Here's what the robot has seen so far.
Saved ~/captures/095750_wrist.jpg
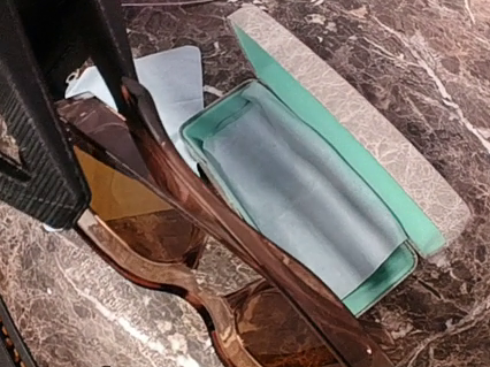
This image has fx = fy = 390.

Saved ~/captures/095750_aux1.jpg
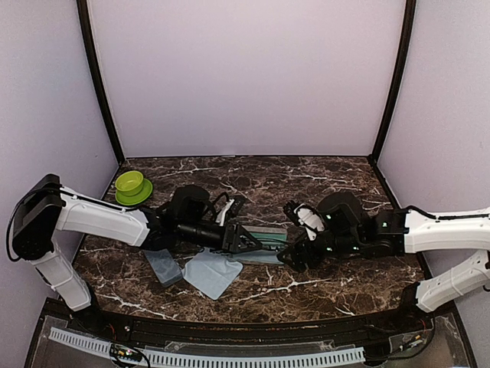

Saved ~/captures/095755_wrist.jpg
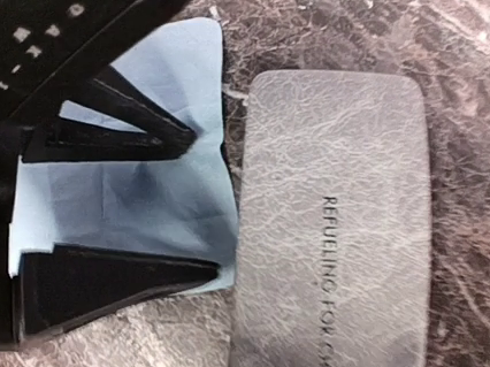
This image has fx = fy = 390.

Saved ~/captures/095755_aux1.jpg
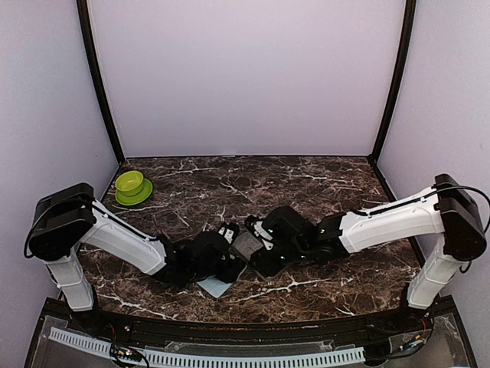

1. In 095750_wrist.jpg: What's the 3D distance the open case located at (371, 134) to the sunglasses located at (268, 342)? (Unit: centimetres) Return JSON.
{"estimate_cm": 9.6}
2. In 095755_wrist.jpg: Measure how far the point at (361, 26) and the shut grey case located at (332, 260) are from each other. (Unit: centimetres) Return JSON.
{"estimate_cm": 12.2}
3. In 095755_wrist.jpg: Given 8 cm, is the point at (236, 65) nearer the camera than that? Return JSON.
{"estimate": false}
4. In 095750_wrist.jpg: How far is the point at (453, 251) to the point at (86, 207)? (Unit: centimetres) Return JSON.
{"estimate_cm": 20.5}
